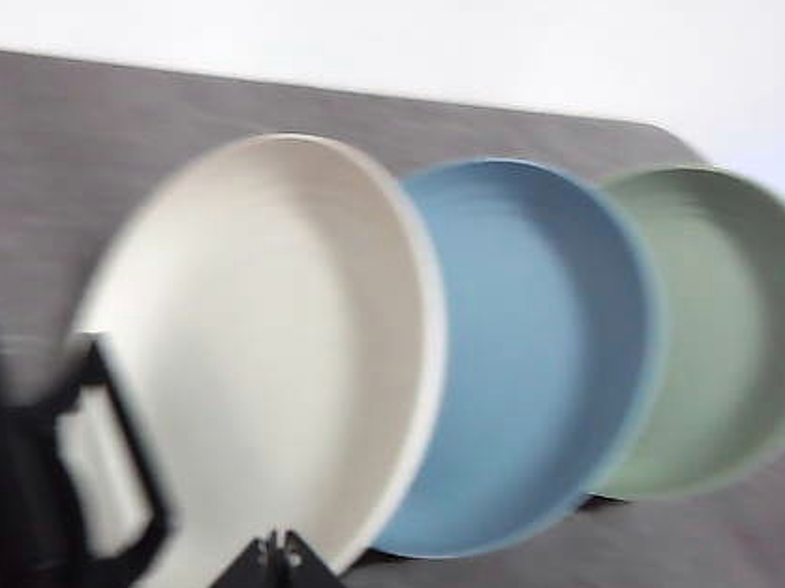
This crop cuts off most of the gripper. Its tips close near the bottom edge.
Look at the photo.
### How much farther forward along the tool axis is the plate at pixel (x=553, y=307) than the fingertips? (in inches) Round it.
11

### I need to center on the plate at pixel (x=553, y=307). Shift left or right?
right

